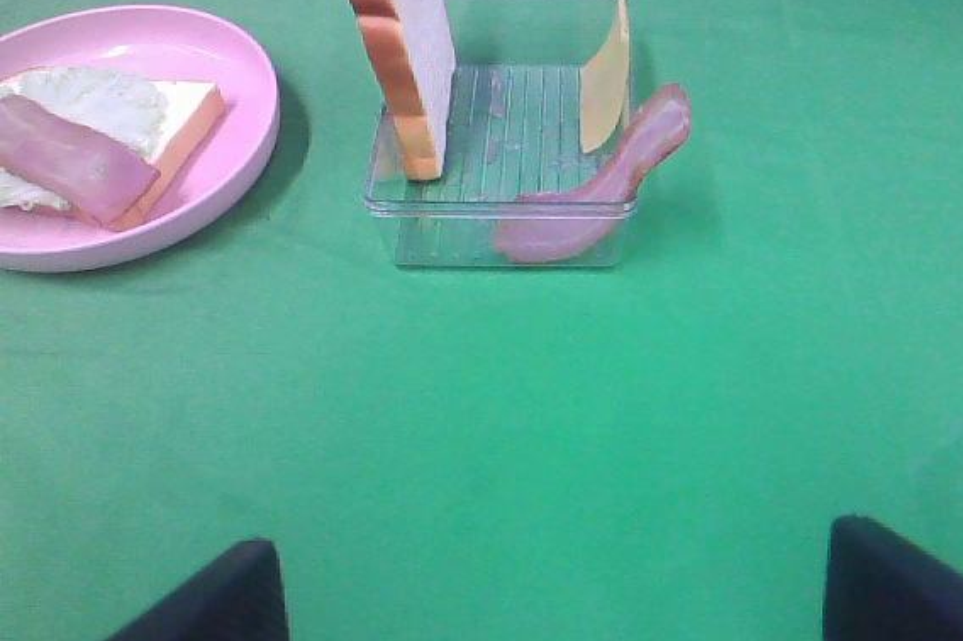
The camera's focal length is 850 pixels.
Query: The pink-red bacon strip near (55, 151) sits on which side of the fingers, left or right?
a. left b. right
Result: a.
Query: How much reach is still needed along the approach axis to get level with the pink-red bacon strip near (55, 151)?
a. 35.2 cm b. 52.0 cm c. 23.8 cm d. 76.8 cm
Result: a.
